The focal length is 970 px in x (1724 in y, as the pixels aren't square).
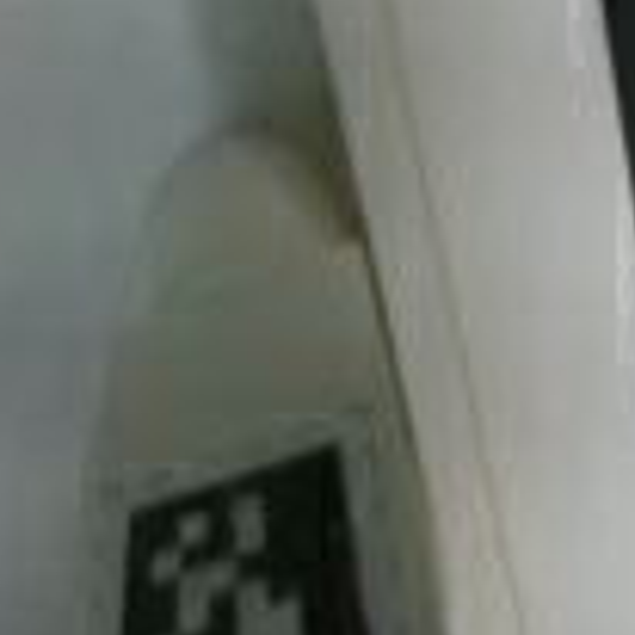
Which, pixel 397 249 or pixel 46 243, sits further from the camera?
pixel 46 243

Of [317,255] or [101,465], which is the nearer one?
[101,465]

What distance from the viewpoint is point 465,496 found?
4.83 inches

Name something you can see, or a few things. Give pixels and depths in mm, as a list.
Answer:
- leg (274,564): 86 mm

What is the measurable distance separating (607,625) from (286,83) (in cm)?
5.7

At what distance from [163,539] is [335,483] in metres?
0.018

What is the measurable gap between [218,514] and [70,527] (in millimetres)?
70

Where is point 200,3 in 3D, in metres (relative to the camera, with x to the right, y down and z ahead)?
(-0.016, -0.024, 0.130)

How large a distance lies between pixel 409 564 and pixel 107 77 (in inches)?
2.61

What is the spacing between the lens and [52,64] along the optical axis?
13.0 cm

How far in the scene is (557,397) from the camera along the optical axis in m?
0.121

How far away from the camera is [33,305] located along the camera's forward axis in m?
0.138

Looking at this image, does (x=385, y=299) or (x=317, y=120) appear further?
(x=317, y=120)

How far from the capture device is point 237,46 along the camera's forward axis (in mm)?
132

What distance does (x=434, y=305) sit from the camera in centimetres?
11.6

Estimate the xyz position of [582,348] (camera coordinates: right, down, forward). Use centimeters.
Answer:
(3.1, 0.2, 12.0)

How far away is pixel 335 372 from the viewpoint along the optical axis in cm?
10.1

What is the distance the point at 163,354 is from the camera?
96mm
